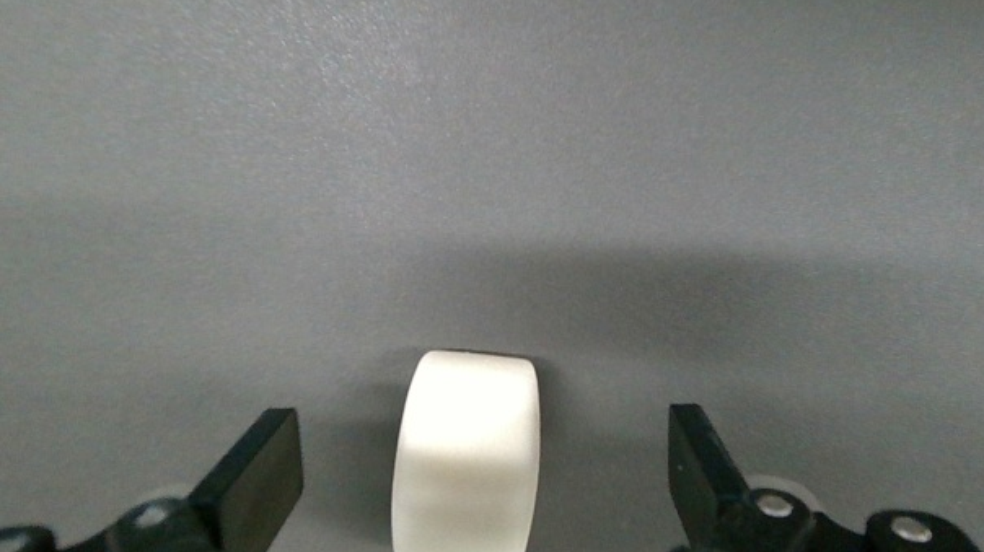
> Is the gap between the fingertips and the small white rounded bun @ column 468, row 486 smaller than 24 millimeters?
Yes.
